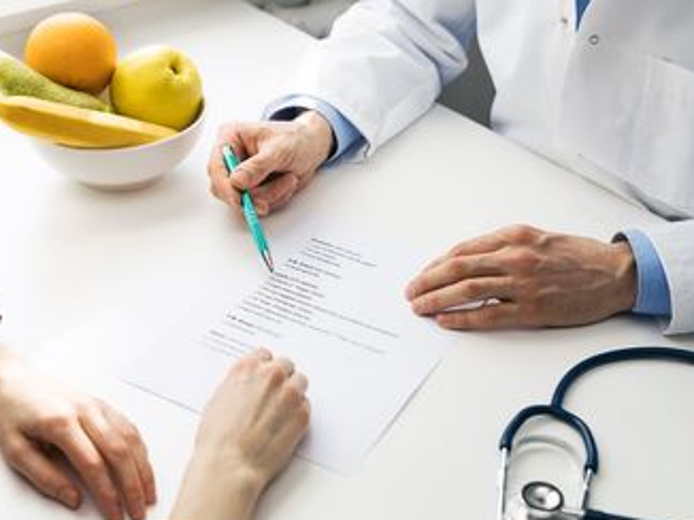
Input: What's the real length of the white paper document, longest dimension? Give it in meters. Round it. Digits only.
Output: 0.3
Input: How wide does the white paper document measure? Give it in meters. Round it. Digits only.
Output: 0.2
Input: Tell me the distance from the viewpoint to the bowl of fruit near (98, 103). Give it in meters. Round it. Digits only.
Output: 1.4
